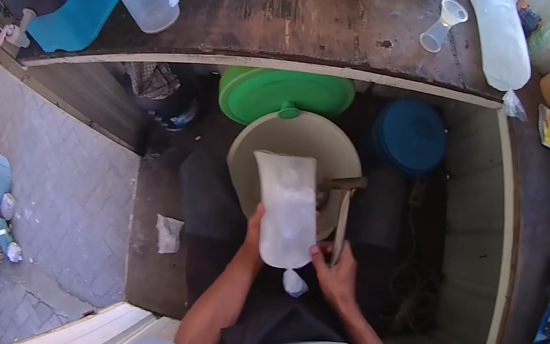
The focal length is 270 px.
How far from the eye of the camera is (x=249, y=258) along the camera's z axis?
48.8 centimetres

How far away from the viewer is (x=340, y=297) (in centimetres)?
41.3

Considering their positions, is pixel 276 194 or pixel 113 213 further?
pixel 113 213

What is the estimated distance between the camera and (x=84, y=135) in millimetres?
1298

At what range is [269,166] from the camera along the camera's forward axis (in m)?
0.512

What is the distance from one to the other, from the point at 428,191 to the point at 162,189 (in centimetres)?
121.0

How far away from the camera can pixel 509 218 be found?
32.1 cm

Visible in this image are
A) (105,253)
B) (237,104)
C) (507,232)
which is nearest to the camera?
(507,232)

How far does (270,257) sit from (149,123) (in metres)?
0.943

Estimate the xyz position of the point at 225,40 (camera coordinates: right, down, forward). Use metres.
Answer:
(-0.072, -0.183, 0.344)

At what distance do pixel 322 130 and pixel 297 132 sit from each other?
62mm

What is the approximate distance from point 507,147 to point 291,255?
433 millimetres

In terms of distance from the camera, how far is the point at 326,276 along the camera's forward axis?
0.429 meters

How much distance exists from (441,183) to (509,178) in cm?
89.3

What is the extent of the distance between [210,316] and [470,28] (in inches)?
27.81

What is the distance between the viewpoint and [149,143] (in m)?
1.173

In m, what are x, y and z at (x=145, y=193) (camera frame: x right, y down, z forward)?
(-0.597, 0.110, 1.151)

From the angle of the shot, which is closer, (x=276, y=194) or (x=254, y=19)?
(x=254, y=19)

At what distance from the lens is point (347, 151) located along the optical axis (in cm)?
67.9

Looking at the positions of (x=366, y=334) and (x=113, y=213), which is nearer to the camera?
(x=366, y=334)

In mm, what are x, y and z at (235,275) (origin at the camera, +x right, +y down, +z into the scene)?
(-74, 191, 469)

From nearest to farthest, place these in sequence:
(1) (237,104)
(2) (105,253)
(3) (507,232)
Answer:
(3) (507,232) < (1) (237,104) < (2) (105,253)

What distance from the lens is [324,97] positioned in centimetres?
65.7
